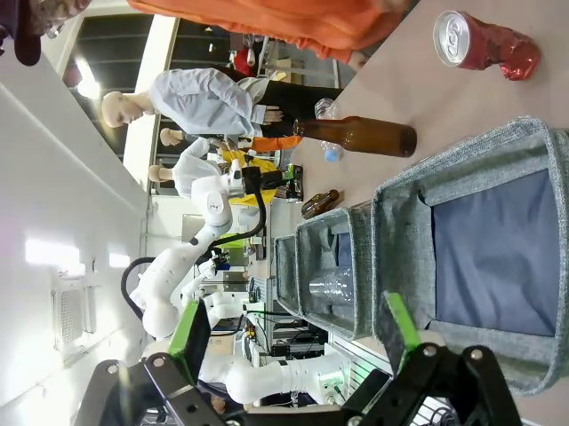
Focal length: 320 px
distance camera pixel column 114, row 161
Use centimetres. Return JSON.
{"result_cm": 379.8}
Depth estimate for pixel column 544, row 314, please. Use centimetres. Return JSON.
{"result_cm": 22.6}
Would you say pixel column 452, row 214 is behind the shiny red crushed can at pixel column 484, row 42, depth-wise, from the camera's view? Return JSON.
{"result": true}
